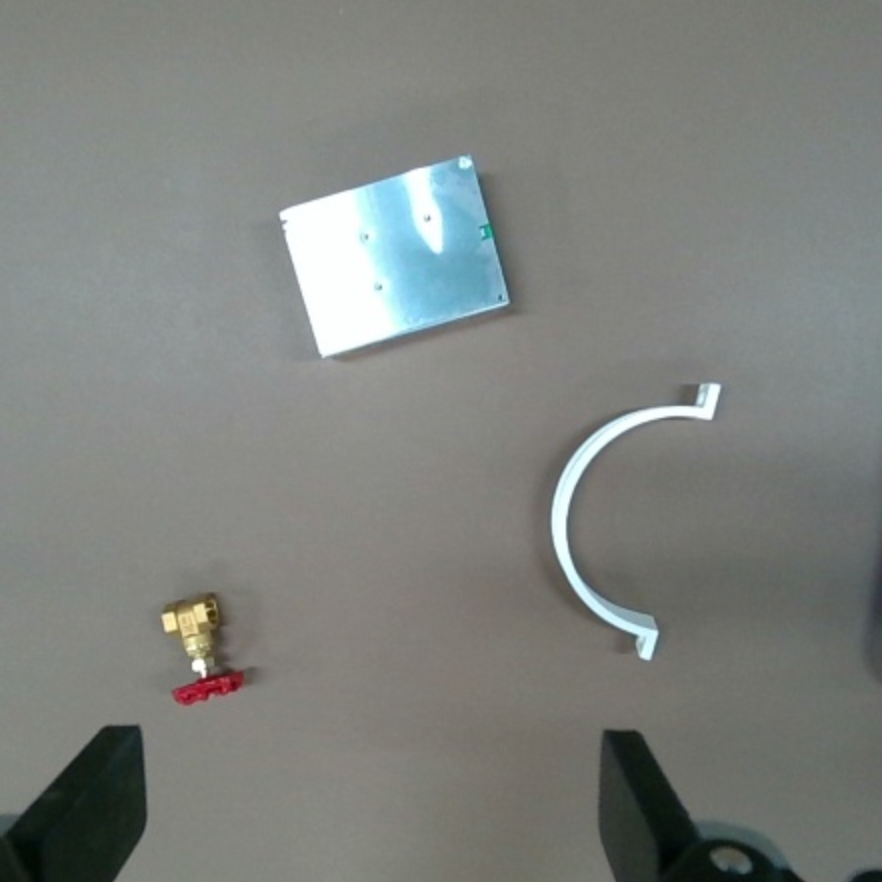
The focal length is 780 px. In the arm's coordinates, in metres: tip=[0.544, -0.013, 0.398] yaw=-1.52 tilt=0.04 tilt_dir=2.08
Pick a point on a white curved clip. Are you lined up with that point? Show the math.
White curved clip: at (639, 625)
Spot straight below the gripper: (425, 506)
Gap right in the picture: about 0.150 m
Gap up in the picture: about -0.084 m
Picture right, in the arm's axes = (cos(yaw), sin(yaw)) = (cos(-1.52), sin(-1.52)) = (0.051, -0.999)
Picture up, in the arm's axes = (-sin(yaw), cos(yaw)) = (0.999, 0.051)
Move = gap right * picture right + gap up * picture up = 0.150 * (0.051, -0.999) + (-0.084) * (0.999, 0.051) = (-0.076, -0.154) m
Target = tip + move = (0.544, -0.013) + (-0.076, -0.154) = (0.468, -0.167) m
Distance to move = sqrt((-0.076)^2 + (-0.154)^2) = 0.172 m
Lined up (within 0.02 m)? 0.172 >= 0.02, so no
